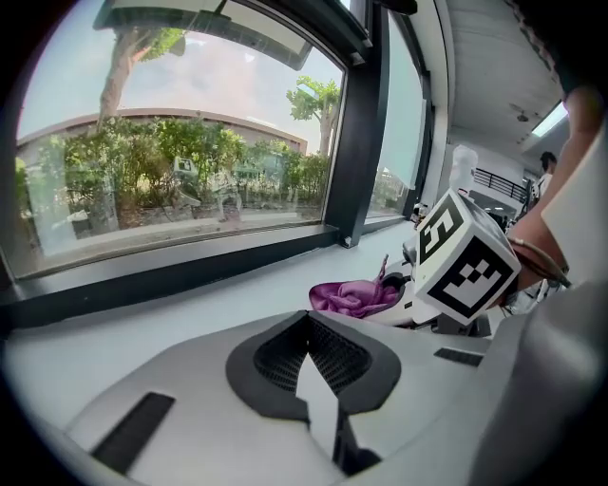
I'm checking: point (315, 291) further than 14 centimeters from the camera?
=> yes
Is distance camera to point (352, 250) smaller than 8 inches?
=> no
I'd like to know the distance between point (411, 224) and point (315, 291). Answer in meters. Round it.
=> 1.59 meters
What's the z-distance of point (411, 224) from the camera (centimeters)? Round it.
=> 132 centimeters
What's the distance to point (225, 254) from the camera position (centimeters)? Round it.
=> 23 centimeters
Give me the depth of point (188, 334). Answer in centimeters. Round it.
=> 13 centimeters
